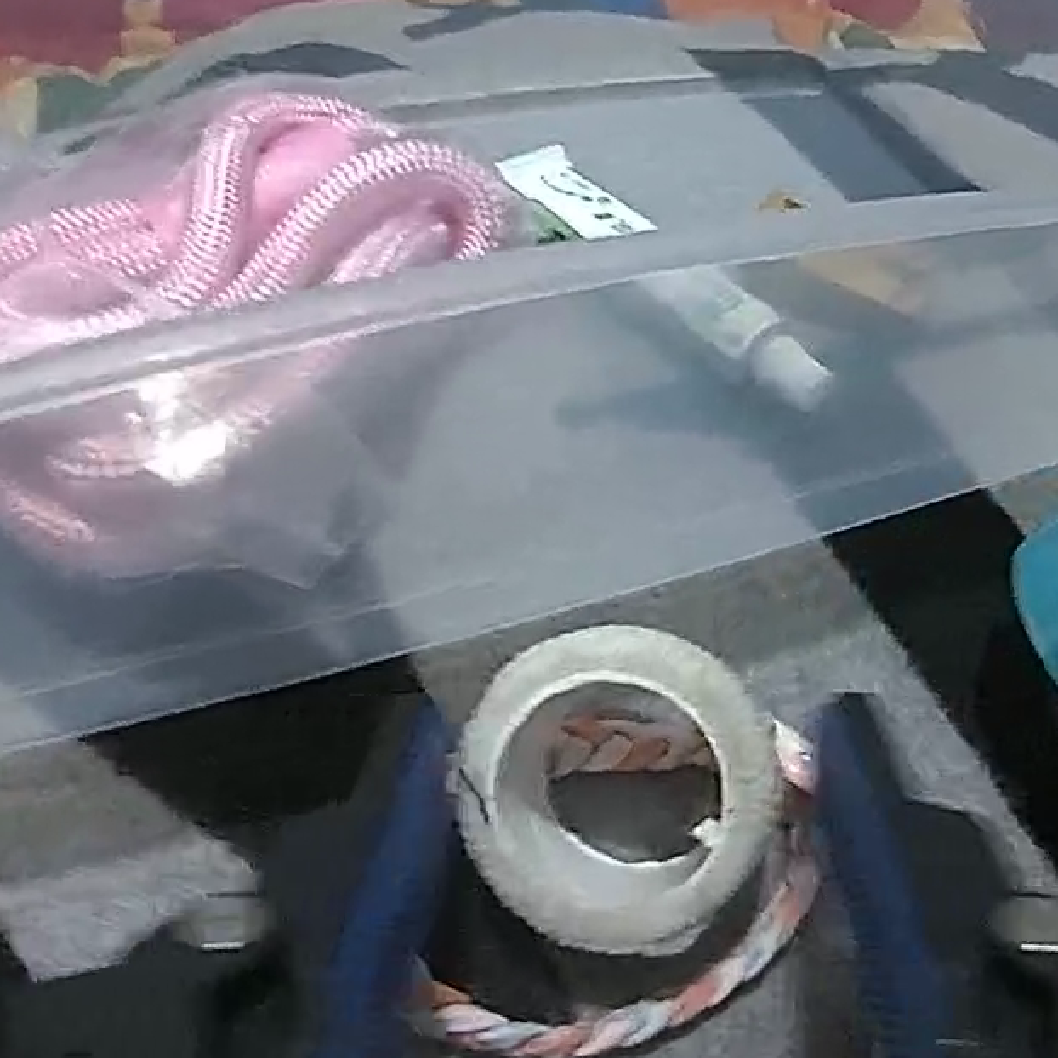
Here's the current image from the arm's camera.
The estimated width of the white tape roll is 4 centimetres.
